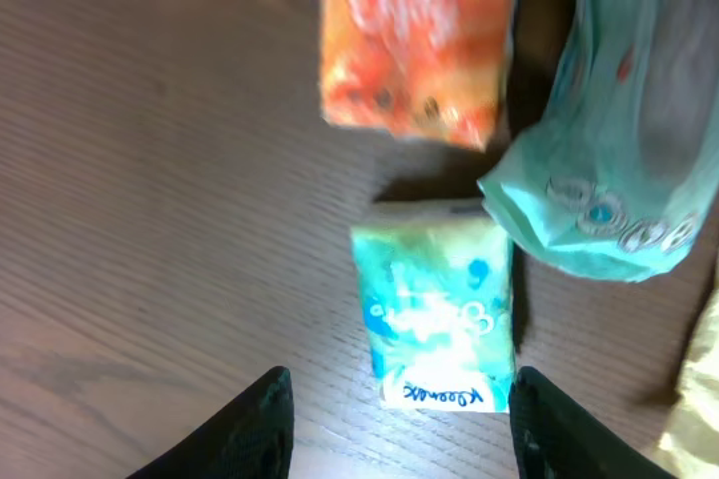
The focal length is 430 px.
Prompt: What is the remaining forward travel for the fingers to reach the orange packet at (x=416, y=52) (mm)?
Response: 53

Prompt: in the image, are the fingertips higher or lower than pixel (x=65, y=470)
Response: Higher.

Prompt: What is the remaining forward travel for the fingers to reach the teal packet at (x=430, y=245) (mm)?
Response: 47

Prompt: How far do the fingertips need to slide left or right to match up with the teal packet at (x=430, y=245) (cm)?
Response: 1.1 to the right

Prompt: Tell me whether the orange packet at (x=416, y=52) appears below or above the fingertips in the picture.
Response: Above.

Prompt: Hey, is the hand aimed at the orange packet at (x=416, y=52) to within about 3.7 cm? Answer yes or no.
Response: No.

